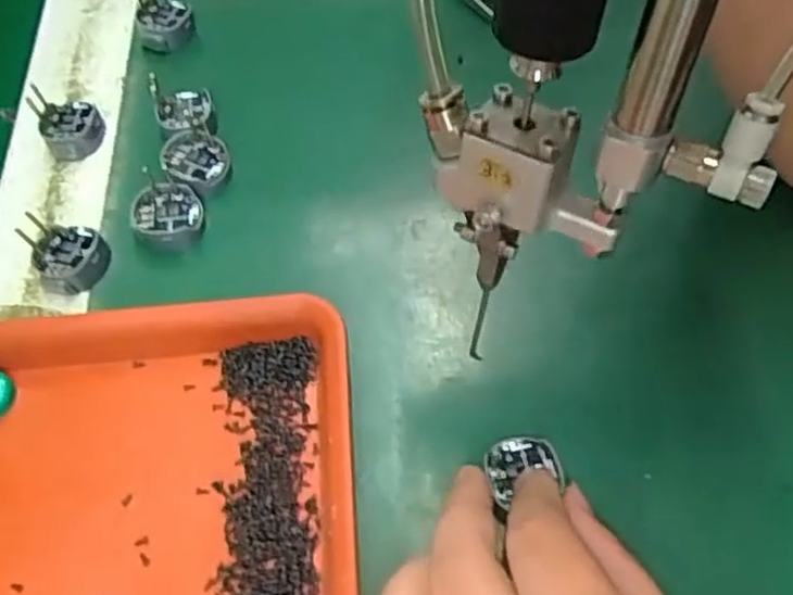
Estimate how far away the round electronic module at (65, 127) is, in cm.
33.4
